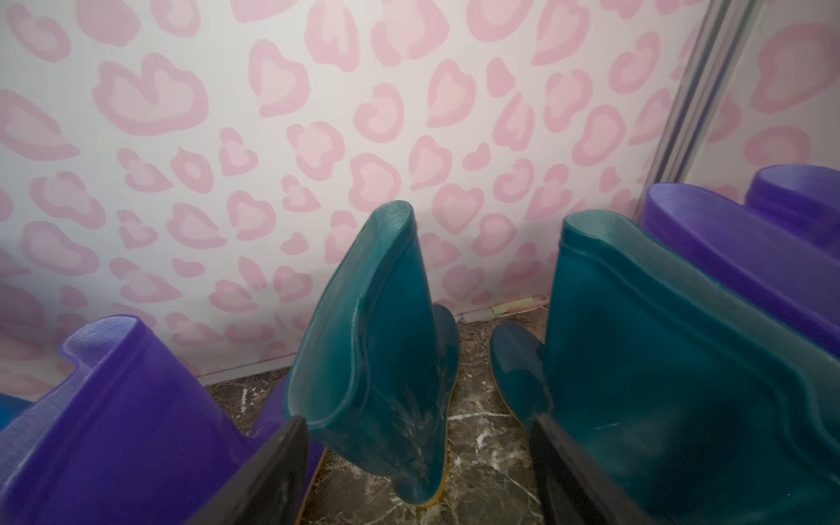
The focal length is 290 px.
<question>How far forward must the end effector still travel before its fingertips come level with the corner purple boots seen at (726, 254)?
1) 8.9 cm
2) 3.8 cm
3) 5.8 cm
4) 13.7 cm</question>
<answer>1</answer>
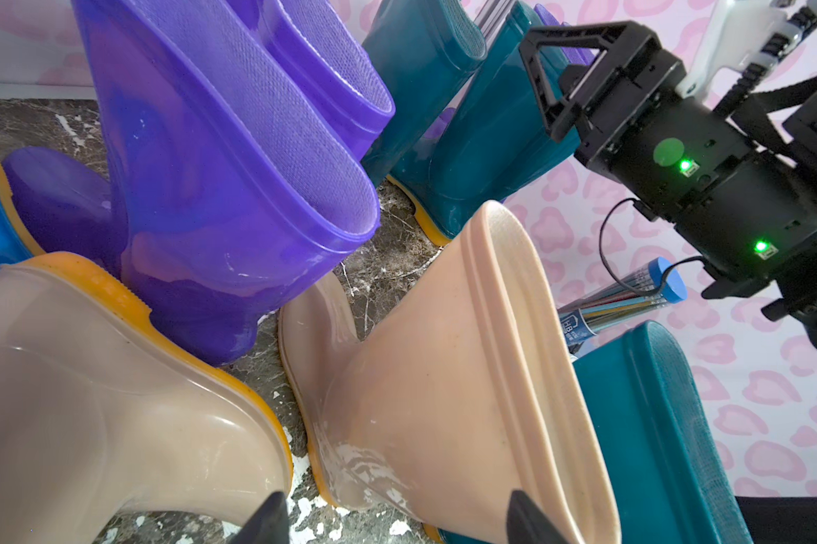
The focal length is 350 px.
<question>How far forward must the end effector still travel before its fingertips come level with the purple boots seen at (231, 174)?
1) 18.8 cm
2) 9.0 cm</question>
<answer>2</answer>
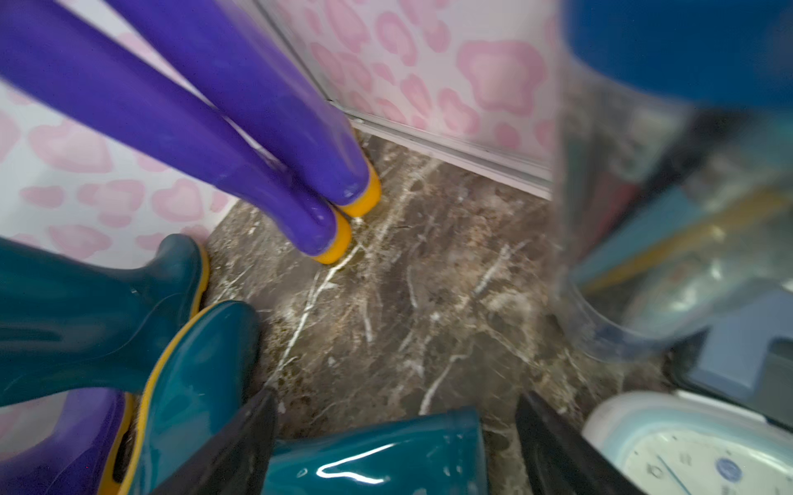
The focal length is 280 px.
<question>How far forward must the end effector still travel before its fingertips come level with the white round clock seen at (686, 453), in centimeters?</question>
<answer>1.5 cm</answer>
